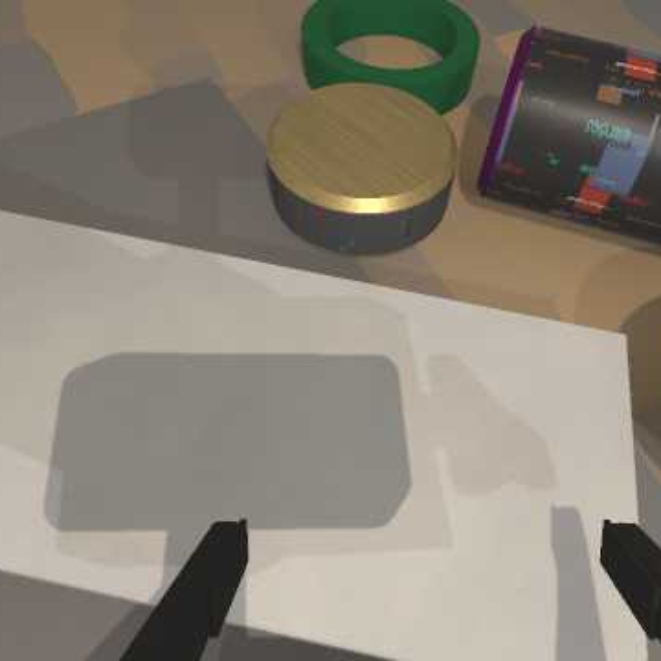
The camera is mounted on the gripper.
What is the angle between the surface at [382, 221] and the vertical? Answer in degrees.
1
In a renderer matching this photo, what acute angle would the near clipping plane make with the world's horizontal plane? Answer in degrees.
32
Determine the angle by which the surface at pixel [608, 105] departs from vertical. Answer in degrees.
54
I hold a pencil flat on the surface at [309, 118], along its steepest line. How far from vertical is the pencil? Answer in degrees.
90
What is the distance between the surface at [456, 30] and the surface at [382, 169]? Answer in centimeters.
14
